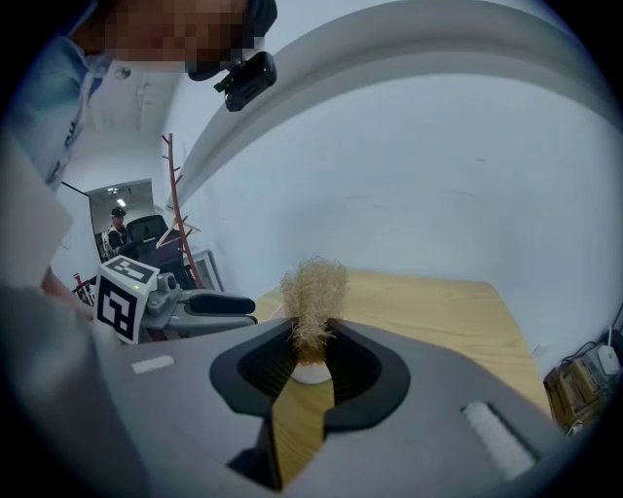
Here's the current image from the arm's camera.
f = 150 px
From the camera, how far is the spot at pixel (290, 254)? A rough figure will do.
646 mm
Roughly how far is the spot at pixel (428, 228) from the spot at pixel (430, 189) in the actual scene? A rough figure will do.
102 mm
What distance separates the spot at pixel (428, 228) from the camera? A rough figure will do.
330 mm
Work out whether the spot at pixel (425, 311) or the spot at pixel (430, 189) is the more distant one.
The spot at pixel (430, 189)
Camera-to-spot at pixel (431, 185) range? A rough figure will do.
295 mm
